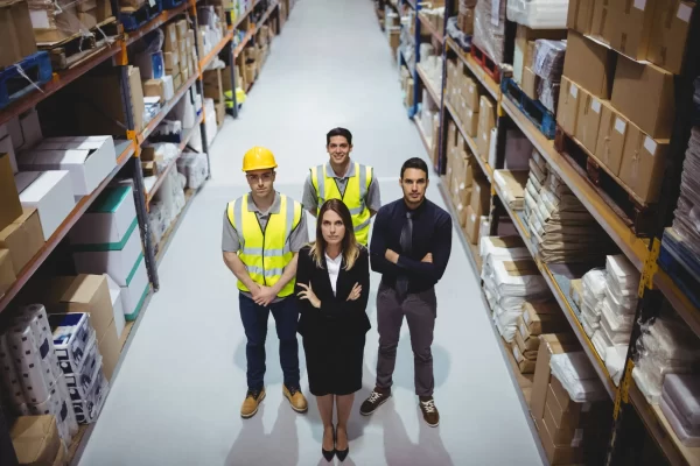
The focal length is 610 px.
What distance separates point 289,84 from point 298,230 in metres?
8.66

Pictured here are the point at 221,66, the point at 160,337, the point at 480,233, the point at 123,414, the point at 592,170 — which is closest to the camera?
the point at 592,170

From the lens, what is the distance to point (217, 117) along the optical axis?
351 inches

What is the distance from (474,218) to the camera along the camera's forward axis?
541 centimetres

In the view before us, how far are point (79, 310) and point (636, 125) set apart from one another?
315 centimetres

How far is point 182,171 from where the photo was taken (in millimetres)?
6730

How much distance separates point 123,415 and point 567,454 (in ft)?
8.45

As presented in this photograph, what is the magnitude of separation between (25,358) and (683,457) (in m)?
2.88

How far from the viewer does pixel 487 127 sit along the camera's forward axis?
489 centimetres

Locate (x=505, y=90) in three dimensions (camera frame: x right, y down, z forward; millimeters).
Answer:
(1114, -1022, 4348)

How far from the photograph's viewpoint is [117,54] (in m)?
4.22

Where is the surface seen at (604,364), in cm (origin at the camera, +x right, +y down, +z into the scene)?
(113, 58, 269)

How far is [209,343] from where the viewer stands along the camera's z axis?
438 centimetres

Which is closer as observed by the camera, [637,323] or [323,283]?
[637,323]

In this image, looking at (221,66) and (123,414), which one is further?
(221,66)

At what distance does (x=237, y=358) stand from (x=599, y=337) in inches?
95.6

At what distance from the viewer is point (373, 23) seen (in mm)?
17531

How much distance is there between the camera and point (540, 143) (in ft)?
11.6

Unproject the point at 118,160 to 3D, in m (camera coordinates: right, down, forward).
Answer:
(-1.59, -0.50, 4.18)

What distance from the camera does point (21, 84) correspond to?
3.00 m

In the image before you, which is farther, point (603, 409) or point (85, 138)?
point (85, 138)

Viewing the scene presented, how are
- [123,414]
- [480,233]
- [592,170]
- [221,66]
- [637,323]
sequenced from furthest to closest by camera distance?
[221,66] > [480,233] > [123,414] > [592,170] > [637,323]

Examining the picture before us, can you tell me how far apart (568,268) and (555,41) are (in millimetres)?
1349
